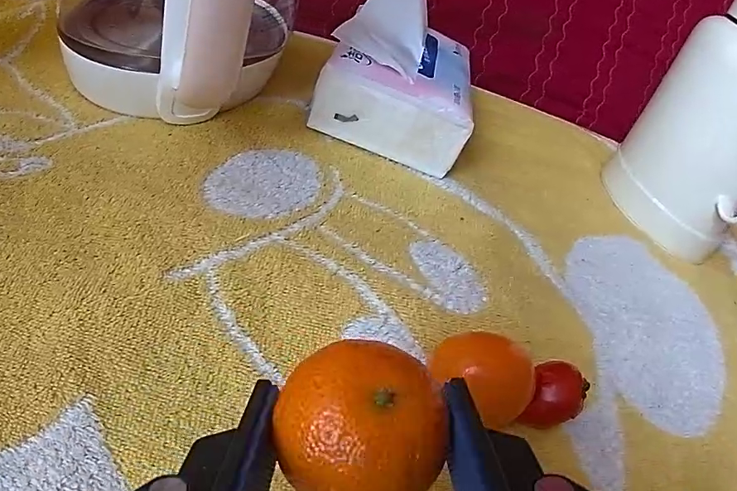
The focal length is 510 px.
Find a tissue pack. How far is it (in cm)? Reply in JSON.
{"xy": [413, 121], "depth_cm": 28.3}
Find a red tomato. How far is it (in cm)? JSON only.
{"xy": [561, 387], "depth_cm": 18.7}
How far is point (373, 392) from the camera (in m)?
0.100
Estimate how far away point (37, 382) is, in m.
0.143
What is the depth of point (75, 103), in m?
0.256
